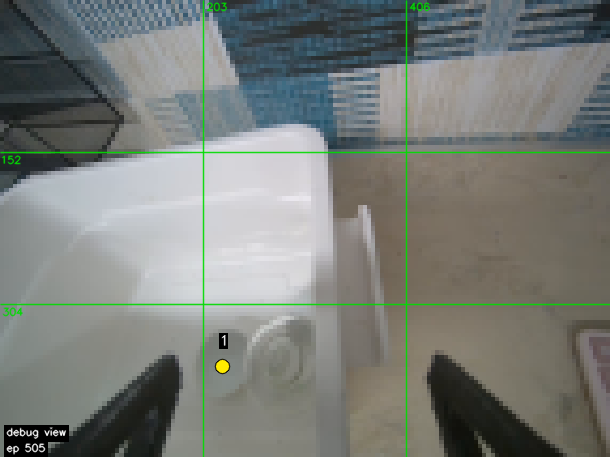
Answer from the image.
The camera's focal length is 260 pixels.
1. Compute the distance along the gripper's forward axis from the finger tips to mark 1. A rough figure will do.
12 centimetres
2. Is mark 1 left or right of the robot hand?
left
